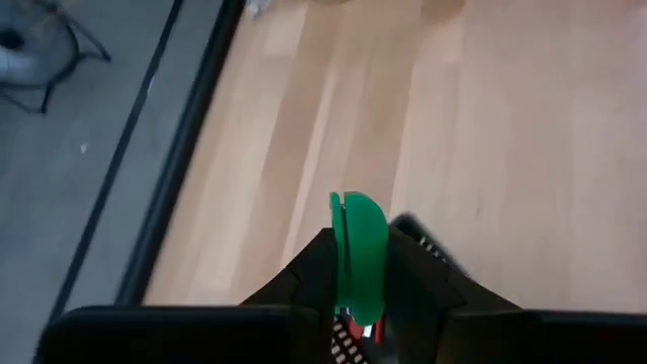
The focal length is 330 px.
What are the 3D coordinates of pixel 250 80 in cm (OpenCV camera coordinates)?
(-9.3, -12.9, 40.0)

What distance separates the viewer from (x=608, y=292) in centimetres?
23.1

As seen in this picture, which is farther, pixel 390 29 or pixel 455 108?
pixel 390 29

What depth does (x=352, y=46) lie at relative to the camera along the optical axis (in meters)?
0.372

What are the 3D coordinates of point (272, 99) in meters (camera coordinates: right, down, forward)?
(-0.063, -0.100, 0.380)

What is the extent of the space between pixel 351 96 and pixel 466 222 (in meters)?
0.173

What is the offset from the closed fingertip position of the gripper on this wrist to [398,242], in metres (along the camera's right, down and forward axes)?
(0.010, -0.003, -0.018)

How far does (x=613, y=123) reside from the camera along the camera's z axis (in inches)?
10.50

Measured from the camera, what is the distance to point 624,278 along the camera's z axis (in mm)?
231

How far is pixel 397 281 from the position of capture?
0.080 meters

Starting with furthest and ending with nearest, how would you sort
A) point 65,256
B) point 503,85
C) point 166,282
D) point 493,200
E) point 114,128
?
point 114,128 → point 65,256 → point 166,282 → point 503,85 → point 493,200

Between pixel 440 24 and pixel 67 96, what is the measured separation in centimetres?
242.9

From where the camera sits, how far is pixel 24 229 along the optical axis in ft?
5.616

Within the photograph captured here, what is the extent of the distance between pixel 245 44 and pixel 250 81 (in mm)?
62

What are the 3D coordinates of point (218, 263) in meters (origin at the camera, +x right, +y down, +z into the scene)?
(-0.108, 0.078, 0.328)

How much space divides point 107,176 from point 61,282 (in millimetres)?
539

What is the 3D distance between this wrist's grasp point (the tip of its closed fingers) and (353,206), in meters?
0.019

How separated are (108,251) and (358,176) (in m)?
1.627

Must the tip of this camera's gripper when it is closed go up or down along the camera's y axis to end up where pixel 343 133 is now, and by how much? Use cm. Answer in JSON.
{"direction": "up", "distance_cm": 7.2}

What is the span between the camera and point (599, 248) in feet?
0.791

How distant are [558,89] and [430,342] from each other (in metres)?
0.316

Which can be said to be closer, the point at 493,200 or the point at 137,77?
the point at 493,200

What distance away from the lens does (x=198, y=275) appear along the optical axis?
33.0 cm

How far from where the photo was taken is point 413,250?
0.284ft

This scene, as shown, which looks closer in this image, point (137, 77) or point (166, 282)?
point (166, 282)

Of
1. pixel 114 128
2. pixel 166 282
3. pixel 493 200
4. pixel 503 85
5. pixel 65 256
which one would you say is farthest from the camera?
pixel 114 128

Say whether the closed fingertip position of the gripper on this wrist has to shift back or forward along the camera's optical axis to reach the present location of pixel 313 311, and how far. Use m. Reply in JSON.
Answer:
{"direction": "back", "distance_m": 0.055}
